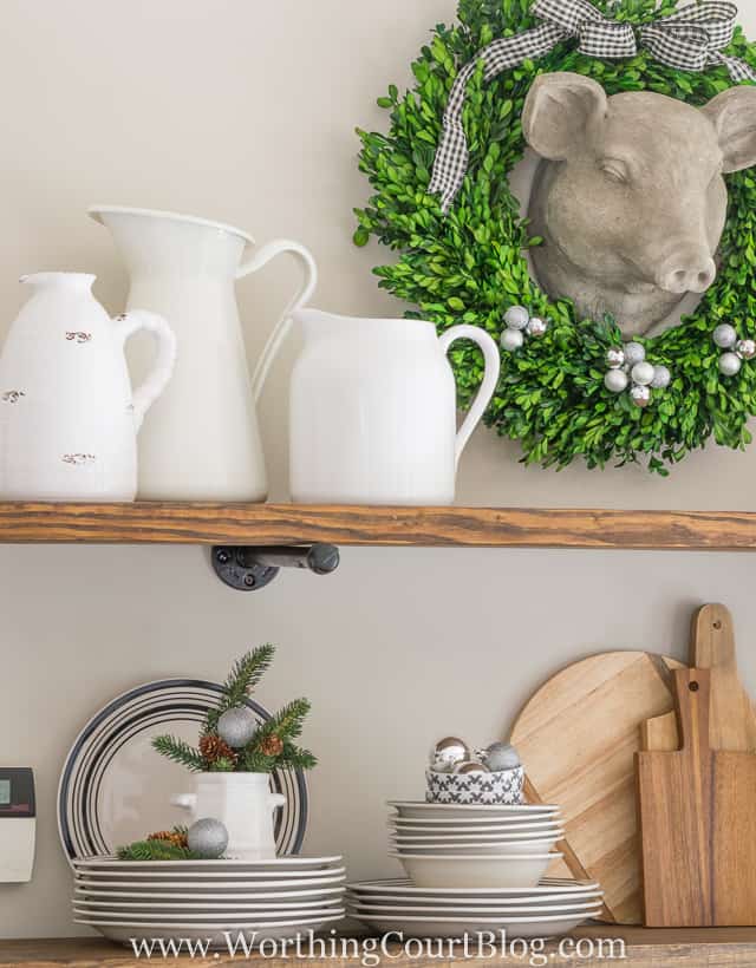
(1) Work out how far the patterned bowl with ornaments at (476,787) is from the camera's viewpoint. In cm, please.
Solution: Depth: 225.8 centimetres.
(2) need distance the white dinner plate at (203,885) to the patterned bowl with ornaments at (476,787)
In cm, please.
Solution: ~31.1 centimetres
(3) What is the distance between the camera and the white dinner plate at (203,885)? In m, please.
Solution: 2.130 metres, roughly.
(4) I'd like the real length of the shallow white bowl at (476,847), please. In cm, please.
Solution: It's 17.0 centimetres long.
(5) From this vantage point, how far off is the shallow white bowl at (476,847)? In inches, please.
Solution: Looks like 87.8 inches.
